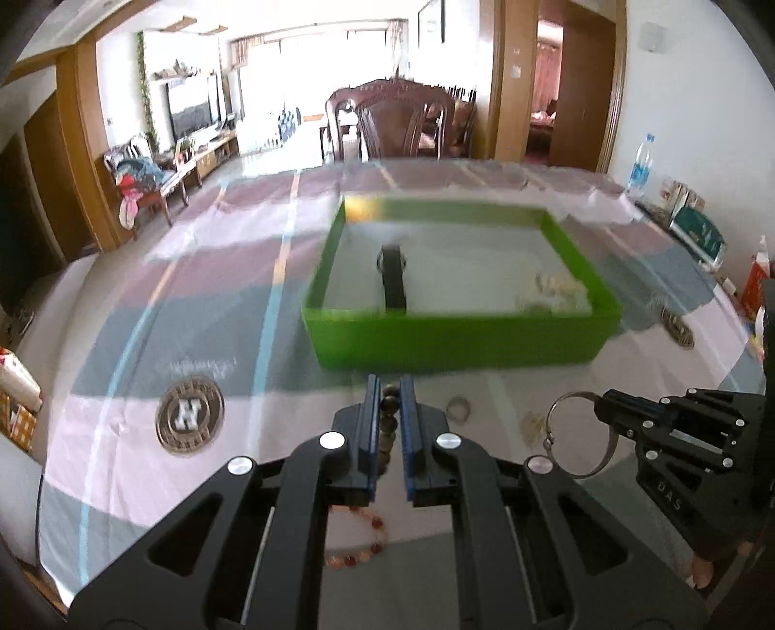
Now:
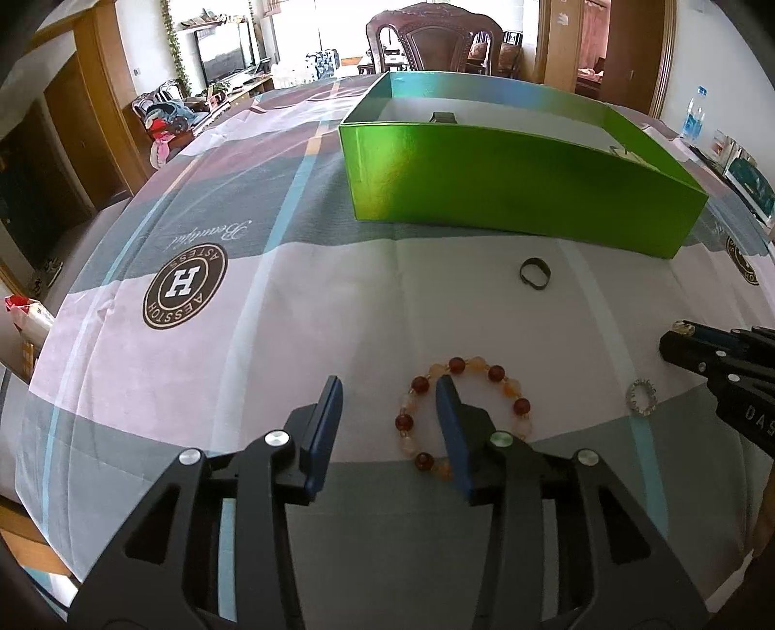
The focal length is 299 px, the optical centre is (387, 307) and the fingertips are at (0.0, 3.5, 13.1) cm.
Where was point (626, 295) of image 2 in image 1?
[539, 413]
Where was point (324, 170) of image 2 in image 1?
[291, 307]
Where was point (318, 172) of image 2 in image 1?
[286, 309]
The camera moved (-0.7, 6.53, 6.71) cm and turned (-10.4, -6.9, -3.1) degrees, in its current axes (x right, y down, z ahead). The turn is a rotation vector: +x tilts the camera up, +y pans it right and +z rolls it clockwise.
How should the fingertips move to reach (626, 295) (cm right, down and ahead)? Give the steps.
In image 1: (539, 413)
Lens distortion: too large to triangulate
Estimated depth ≈ 15.2 cm
Right of the camera ≈ 15.9 cm
Down from the camera ≈ -0.8 cm
From the fingertips = (right, down, depth) − fingertips = (15.9, -0.8, 15.2) − (0.0, 3.5, 13.1) = (15.9, -4.3, 2.1) cm
Is that point where the fingertips would close? no
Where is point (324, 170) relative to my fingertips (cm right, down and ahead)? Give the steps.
In image 1: (291, 307)
Lens distortion: too large to triangulate
Estimated depth ≈ 25.4 cm
Right of the camera ≈ -5.9 cm
Down from the camera ≈ -12.7 cm
From the fingertips = (right, down, depth) − fingertips = (-5.9, -12.7, 25.4) − (0.0, 3.5, 13.1) = (-5.9, -16.2, 12.3) cm
Is that point where the fingertips would close? no
